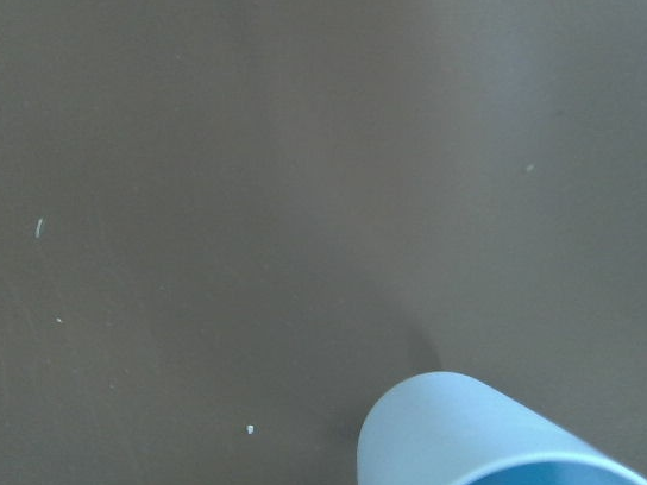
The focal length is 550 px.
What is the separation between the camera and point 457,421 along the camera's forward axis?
0.180 meters

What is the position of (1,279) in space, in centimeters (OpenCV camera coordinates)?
(-12.7, 1.5, 21.8)

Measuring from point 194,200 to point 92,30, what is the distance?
0.247ft

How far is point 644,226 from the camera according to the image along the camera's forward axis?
21.9 centimetres

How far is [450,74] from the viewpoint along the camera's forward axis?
0.701ft

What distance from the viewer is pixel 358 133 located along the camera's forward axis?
0.215m

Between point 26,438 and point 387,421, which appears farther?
point 26,438

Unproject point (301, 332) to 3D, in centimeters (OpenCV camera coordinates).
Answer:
(-0.9, 3.6, 22.1)

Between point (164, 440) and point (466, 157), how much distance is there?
0.543ft

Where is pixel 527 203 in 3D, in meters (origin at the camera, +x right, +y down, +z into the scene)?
(0.081, -0.015, 0.218)

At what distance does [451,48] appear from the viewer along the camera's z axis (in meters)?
0.213

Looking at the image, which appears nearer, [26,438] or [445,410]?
[445,410]

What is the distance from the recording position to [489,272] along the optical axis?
220mm

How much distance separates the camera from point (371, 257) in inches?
8.63

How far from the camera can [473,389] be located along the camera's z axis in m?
0.208

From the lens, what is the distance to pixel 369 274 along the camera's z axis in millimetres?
220

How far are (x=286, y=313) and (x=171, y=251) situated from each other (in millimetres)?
51

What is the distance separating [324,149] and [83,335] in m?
0.120

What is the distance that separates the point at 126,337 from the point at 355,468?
0.106m

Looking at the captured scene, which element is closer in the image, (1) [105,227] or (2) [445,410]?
(2) [445,410]

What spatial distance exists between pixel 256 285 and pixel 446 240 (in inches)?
3.05
